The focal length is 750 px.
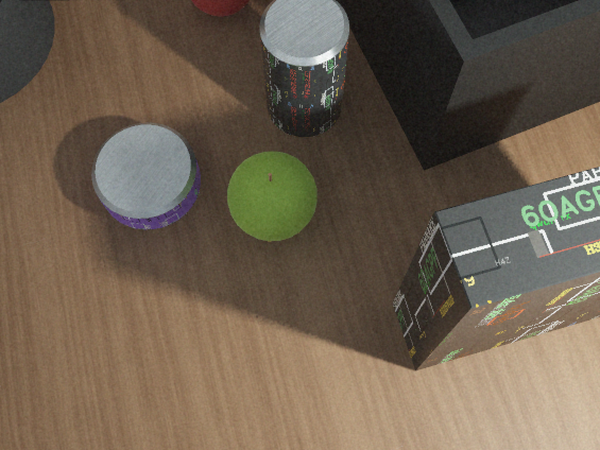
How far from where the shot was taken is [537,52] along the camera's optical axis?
509 mm

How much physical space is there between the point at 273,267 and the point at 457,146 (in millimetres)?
181

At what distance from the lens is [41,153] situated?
2.111 ft

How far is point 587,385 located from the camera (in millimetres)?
574

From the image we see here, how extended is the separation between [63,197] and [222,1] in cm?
21.8

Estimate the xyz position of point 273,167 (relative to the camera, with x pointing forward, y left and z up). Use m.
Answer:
(0.567, 0.020, 0.044)

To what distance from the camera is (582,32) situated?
509mm

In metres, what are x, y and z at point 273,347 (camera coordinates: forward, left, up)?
(0.585, 0.021, -0.096)

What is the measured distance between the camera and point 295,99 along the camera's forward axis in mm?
582

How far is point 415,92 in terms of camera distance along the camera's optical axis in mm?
583

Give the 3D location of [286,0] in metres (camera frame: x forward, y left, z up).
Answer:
(0.550, 0.010, 0.166)

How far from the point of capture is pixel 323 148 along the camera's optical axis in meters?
0.644

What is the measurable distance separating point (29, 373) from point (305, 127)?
0.967ft

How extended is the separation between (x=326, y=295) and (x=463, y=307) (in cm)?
21.2

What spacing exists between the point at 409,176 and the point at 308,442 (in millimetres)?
233

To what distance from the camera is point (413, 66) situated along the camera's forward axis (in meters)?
0.565

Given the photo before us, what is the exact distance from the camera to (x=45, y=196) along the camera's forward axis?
63.0 centimetres
